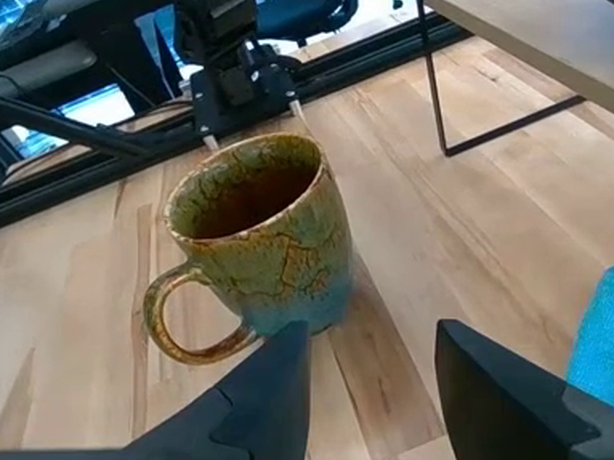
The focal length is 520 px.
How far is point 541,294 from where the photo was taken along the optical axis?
323mm

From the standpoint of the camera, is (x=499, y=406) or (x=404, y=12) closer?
(x=499, y=406)

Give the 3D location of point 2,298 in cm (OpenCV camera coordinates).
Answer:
(-30.3, 6.9, 52.4)

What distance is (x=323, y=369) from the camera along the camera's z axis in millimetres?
335

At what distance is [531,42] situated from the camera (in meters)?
0.26

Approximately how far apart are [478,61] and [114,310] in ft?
1.53

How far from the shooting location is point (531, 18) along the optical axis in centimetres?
28.2

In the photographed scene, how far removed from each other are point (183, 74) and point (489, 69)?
0.60 m

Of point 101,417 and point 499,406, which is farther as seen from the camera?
point 101,417

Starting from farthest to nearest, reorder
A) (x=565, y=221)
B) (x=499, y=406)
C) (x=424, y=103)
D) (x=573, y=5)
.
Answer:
1. (x=424, y=103)
2. (x=565, y=221)
3. (x=573, y=5)
4. (x=499, y=406)

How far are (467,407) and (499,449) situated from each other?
0.01 metres

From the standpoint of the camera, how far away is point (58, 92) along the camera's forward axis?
3.009 ft

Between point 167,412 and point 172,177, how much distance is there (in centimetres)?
32.4

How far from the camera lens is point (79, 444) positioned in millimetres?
351

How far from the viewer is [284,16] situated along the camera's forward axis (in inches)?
96.66

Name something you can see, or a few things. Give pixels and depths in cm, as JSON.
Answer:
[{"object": "tan-brown handled mug", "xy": [258, 242], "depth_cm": 27.7}]

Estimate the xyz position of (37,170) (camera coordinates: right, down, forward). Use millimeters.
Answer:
(-364, -80, 719)

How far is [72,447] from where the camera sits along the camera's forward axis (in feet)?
1.15
